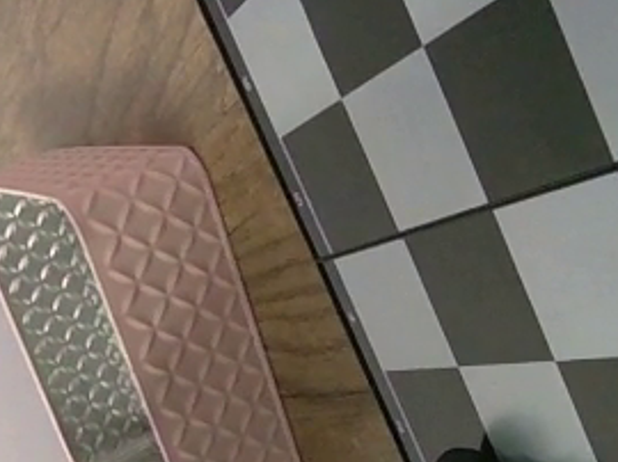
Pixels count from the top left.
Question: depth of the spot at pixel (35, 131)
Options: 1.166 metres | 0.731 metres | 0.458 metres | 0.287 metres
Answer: 0.458 metres

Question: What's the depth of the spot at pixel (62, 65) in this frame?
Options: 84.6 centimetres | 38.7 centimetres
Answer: 38.7 centimetres

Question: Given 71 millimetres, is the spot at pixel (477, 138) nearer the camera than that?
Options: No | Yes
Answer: No

